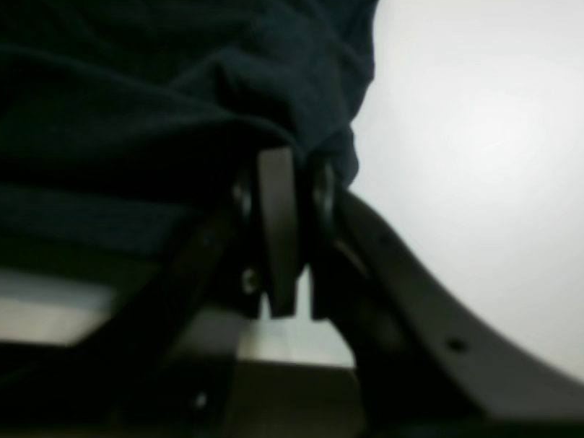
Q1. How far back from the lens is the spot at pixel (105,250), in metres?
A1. Estimated at 0.131 metres.

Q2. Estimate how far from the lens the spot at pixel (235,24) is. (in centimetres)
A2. Its depth is about 13.9 centimetres.

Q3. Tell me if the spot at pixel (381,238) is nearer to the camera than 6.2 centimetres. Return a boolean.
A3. false

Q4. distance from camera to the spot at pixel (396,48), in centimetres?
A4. That's 14.9 centimetres.

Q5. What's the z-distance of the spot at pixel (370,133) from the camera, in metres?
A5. Depth: 0.146 metres.

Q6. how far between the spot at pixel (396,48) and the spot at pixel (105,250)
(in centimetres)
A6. Somewhere around 12.8 centimetres.

